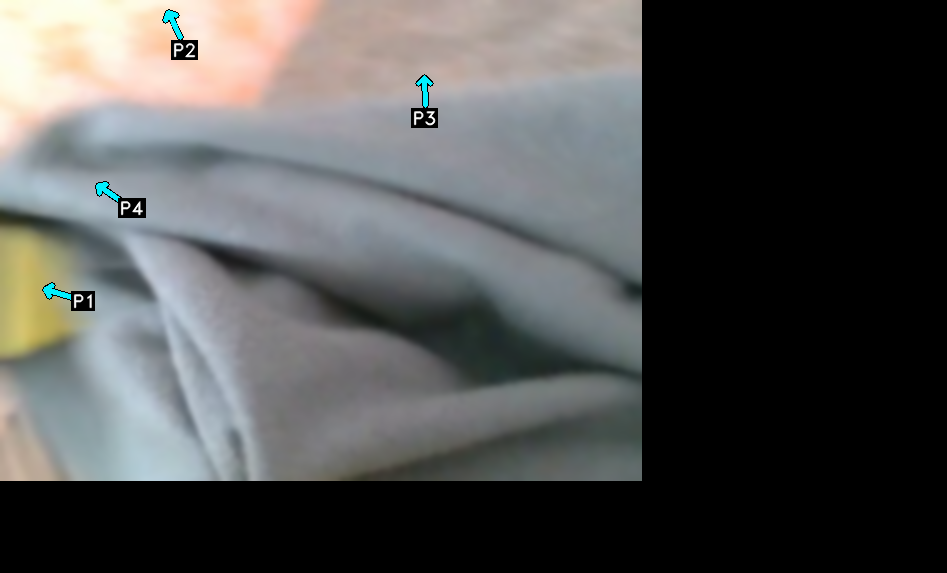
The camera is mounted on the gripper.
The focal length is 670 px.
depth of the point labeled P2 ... 66.5 cm
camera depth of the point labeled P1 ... 16.8 cm
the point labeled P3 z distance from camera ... 49.5 cm
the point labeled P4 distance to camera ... 12.7 cm
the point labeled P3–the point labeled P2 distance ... 30.4 cm
